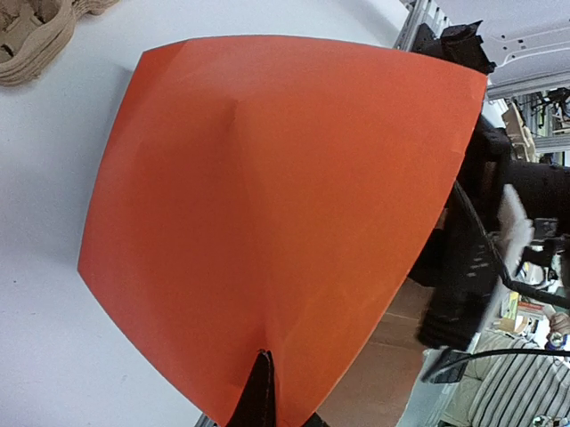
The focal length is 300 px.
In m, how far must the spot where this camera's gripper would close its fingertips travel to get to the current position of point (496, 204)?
0.14

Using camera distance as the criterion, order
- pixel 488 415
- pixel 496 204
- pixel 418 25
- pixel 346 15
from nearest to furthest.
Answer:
pixel 496 204 < pixel 346 15 < pixel 418 25 < pixel 488 415

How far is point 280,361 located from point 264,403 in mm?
17

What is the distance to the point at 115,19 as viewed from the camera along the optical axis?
26.7cm

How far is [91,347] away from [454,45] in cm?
62.8

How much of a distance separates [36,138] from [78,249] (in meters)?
0.12

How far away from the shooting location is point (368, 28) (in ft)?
1.42

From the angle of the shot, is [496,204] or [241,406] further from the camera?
[496,204]

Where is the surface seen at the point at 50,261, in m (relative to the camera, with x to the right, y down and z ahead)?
(-0.231, 0.055, 0.247)

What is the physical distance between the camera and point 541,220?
0.14 m

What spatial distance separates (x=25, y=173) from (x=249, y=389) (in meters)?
0.31

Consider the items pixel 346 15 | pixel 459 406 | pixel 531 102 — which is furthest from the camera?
pixel 531 102

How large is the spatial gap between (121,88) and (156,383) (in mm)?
335

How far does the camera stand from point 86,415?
253 mm

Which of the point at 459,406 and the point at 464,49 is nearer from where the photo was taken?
the point at 464,49

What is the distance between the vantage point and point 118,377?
10.84 inches

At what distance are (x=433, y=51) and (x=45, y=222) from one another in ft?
1.93

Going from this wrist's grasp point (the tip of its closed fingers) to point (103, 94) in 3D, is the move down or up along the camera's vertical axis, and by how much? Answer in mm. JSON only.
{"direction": "up", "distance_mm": 173}

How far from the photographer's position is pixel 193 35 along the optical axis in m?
0.31

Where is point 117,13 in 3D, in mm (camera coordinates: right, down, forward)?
(-184, -225, 266)

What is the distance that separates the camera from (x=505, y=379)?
0.62 m

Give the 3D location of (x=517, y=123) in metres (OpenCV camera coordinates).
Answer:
(0.583, -0.207, 0.554)

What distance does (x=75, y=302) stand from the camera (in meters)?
0.26

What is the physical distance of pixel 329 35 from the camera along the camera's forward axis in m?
0.40

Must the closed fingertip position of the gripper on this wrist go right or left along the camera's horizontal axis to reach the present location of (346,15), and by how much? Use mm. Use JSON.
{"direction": "right", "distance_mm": 114}

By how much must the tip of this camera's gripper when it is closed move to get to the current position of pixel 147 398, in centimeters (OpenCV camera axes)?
(-15.3, 17.4, 19.5)

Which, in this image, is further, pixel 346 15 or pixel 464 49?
pixel 346 15
